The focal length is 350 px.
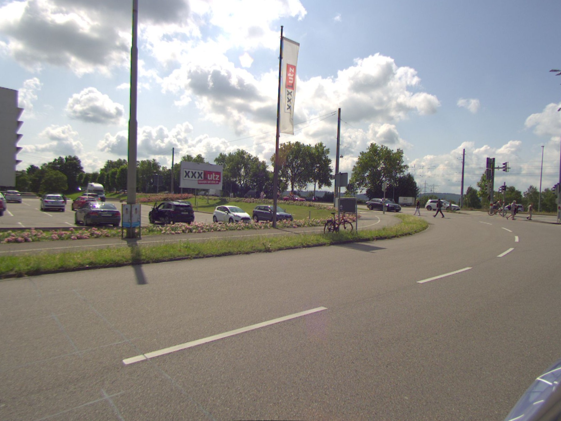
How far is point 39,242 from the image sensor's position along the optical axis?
11265 mm

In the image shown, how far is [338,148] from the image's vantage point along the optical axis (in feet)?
141

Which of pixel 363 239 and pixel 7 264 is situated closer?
pixel 7 264

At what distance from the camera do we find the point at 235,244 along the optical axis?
11.6 meters

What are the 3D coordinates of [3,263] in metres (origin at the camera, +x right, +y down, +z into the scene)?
(-6.06, 1.11, 7.41)

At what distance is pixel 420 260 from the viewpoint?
33.4ft

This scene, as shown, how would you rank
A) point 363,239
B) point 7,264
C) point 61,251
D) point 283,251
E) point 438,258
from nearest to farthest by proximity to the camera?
point 7,264
point 61,251
point 438,258
point 283,251
point 363,239

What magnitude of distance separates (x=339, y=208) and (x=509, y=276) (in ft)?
27.6

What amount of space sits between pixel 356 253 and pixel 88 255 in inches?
308

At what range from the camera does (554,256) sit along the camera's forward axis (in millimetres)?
11092

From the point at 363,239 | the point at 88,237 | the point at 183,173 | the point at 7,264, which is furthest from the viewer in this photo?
the point at 183,173

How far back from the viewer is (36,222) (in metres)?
21.1

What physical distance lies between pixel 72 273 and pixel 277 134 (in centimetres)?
1333

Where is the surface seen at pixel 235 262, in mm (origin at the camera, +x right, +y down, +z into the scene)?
(-1214, 1347, 9410)

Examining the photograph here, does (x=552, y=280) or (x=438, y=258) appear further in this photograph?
(x=438, y=258)

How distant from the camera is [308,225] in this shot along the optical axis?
20742 mm

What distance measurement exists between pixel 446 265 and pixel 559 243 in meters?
9.10

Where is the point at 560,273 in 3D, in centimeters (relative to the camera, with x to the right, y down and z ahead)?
(652, 141, 837)

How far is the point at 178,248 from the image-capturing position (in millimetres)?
10273

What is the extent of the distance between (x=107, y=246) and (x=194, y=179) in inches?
1896

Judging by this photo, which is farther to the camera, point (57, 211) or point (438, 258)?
point (57, 211)

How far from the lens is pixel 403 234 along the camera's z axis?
1828 centimetres

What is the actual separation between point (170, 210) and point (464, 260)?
17789mm
